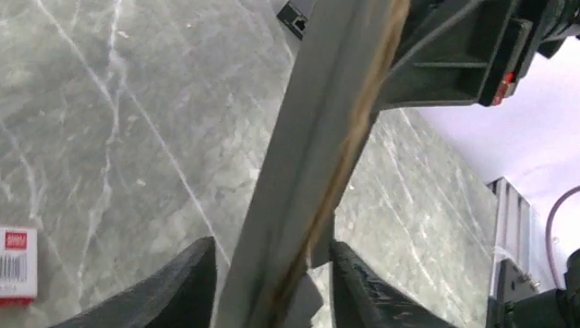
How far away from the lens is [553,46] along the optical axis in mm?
322

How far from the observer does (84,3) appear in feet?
1.250

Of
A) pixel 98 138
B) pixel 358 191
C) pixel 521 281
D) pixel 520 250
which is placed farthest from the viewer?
pixel 520 250

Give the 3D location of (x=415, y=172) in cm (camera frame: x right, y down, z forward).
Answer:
(15.4, 1.1, 57.7)

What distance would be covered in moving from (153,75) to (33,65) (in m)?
0.090

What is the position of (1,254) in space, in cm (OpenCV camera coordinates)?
(-14.3, 4.5, 23.1)

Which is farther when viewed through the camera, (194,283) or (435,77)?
(435,77)

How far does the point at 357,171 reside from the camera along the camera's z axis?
1.627ft

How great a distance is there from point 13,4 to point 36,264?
196mm

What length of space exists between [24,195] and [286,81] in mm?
298

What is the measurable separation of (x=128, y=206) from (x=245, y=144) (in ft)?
0.433

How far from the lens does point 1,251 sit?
23.1 centimetres

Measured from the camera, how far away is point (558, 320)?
463 mm

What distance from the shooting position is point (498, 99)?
0.278 m

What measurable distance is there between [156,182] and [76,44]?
12.3cm

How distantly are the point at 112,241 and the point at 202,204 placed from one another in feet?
0.249

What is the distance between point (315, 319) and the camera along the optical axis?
1.156 feet

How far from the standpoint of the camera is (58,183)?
286mm

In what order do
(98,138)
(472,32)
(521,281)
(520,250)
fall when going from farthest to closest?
1. (520,250)
2. (521,281)
3. (98,138)
4. (472,32)

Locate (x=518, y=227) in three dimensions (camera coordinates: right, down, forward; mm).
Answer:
(336, 93, 684)

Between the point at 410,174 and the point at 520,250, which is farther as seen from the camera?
the point at 520,250

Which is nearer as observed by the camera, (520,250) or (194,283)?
(194,283)

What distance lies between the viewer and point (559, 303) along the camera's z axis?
0.472m
